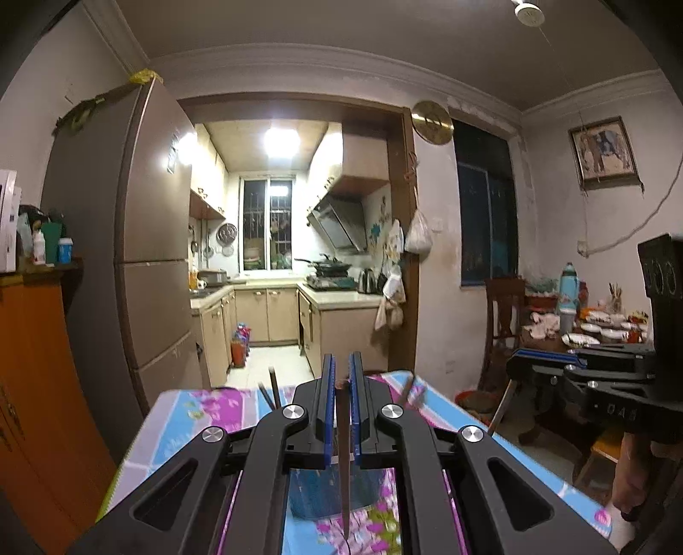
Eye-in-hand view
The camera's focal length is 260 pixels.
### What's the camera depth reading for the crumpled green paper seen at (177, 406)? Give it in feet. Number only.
not in the image

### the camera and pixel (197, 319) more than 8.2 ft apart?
no

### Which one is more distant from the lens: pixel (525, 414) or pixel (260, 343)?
pixel (260, 343)

